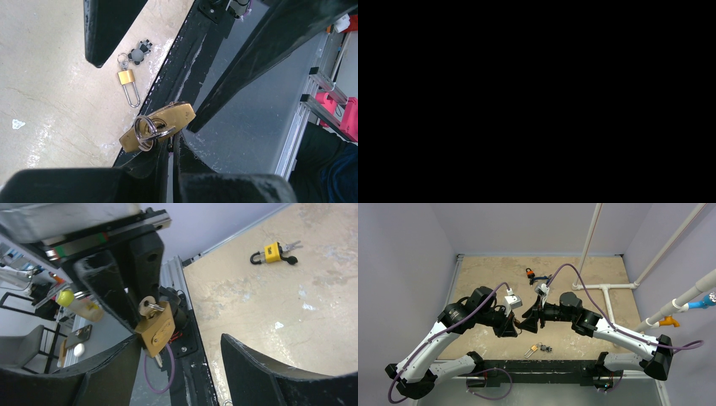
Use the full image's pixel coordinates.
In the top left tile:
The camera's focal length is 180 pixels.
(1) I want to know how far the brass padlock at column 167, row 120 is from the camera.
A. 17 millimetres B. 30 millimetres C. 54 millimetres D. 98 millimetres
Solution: D
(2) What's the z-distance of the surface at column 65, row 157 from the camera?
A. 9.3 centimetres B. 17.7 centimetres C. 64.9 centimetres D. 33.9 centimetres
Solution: D
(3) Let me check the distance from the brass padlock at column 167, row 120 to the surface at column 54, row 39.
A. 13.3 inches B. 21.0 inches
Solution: A
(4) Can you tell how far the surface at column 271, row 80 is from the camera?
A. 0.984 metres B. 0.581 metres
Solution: B
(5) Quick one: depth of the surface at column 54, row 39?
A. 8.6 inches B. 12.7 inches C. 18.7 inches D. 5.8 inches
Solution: B
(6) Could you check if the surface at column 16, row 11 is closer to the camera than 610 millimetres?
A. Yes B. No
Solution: A
